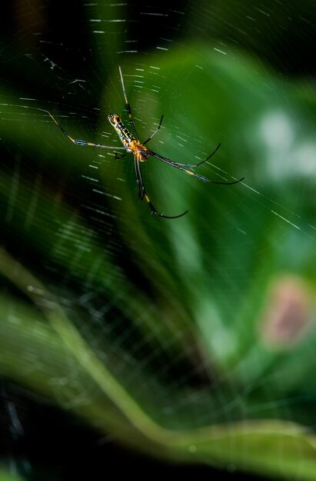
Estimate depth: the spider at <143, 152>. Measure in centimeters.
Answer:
The depth is 45.9 centimeters.
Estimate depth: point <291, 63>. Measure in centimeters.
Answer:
The depth is 37.5 centimeters.
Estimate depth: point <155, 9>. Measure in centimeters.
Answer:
The depth is 37.9 centimeters.
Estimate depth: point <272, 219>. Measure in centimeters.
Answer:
The depth is 40.3 centimeters.
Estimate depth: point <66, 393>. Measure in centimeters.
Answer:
The depth is 55.5 centimeters.
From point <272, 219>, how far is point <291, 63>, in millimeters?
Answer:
I get 77 millimeters.
